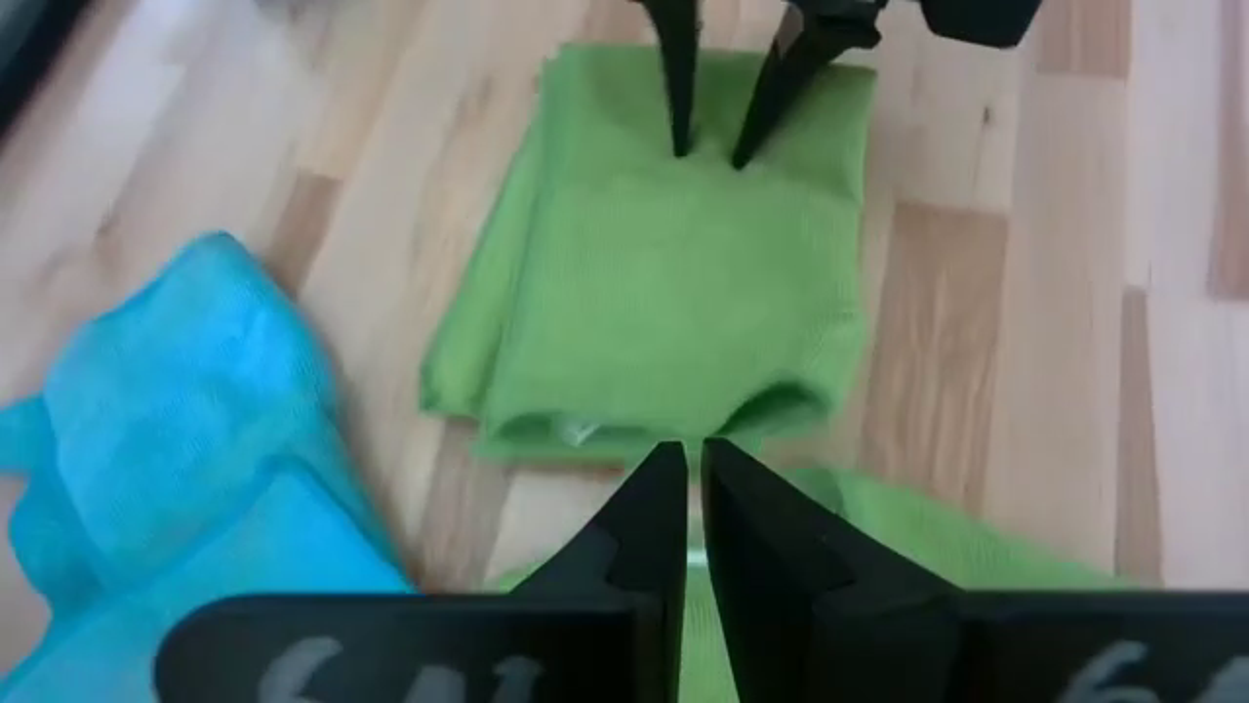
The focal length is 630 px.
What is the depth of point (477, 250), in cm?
28.2
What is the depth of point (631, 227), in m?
0.271
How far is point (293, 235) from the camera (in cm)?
31.5
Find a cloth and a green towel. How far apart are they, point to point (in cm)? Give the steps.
Cloth: pixel (652, 323), depth ≈ 25.6 cm
Green towel: pixel (982, 559), depth ≈ 22.0 cm
Offset across the image ≈ 14.2 cm
Depth offset = 25.6 − 22.0 = 3.6 cm
Straight-line distance = √(offset across the image² + depth offset²) = √(14.2² + 3.6²) = 14.6 cm
